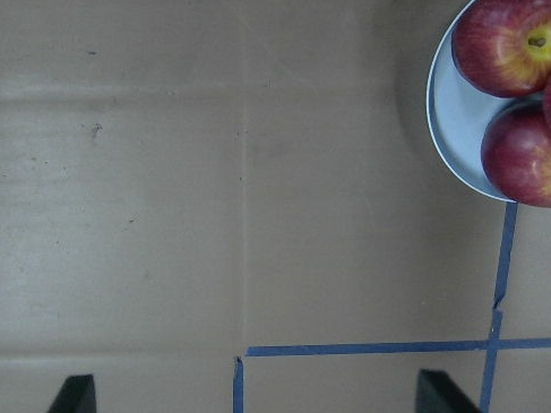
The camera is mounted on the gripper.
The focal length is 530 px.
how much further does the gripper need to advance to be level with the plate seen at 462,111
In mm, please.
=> 275 mm
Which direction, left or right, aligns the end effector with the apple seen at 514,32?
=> Right
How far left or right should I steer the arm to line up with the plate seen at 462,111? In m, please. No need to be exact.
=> 0.19 m right
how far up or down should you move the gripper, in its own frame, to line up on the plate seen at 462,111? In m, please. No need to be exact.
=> 0.10 m up
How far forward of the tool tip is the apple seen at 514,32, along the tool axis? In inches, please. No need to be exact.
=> 8 in
